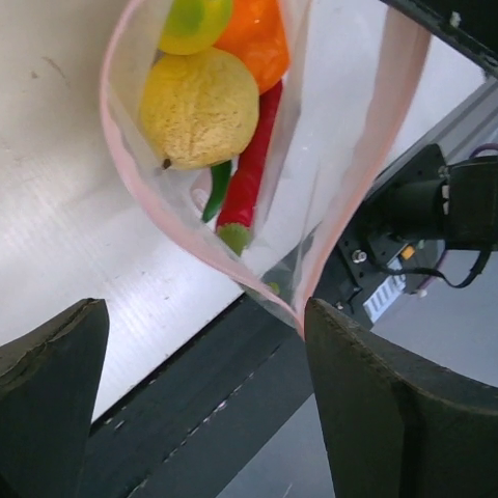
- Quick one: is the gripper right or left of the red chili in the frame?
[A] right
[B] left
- B
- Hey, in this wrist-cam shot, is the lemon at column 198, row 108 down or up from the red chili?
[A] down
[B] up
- B
